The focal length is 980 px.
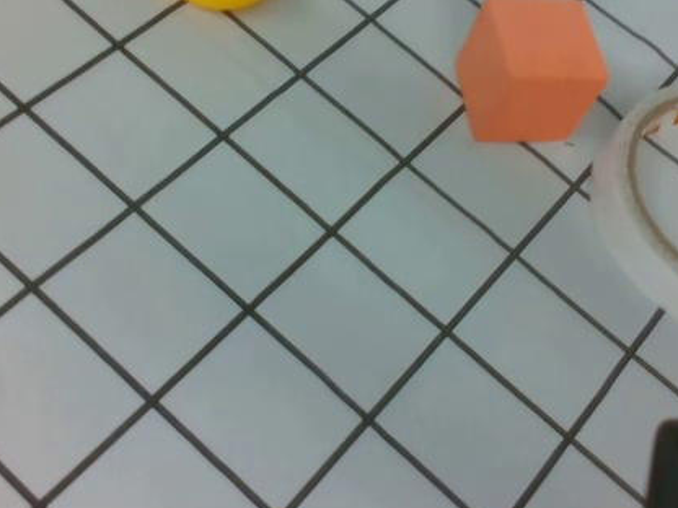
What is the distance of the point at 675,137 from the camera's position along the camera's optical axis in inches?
14.84

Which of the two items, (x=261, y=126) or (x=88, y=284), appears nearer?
(x=88, y=284)

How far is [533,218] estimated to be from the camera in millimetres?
342

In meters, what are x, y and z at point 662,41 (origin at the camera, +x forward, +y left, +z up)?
(0.400, -0.131, 0.086)

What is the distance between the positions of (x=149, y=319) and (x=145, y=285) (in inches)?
0.44

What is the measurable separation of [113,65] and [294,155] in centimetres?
6.8

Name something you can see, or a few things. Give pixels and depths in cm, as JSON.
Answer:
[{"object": "orange cube", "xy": [528, 67], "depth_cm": 32.2}]

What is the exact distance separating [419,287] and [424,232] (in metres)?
0.02

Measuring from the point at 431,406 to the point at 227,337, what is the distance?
0.07m

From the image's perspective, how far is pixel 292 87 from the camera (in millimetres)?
343

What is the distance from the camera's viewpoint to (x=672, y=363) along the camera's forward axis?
329mm

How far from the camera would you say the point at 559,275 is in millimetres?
334

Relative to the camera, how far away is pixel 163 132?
0.32 meters

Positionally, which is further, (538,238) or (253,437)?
(538,238)

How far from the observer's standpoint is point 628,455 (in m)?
0.31

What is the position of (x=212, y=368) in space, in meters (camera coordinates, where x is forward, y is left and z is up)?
(0.288, 0.037, -0.034)

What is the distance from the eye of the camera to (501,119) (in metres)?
0.34

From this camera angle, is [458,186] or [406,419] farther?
[458,186]
